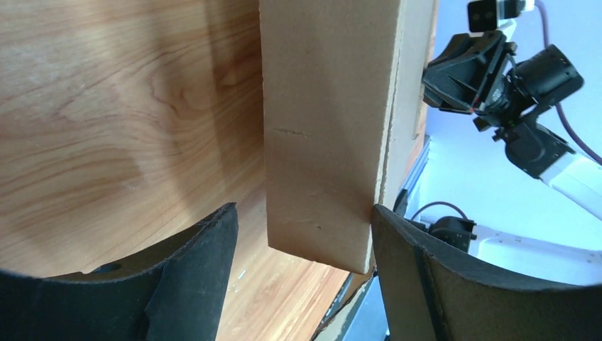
Prompt: What's the straight-line gap from fingertip to the cardboard box blank near (343,46), in millimeters? Leave out the unit.
Response: 75

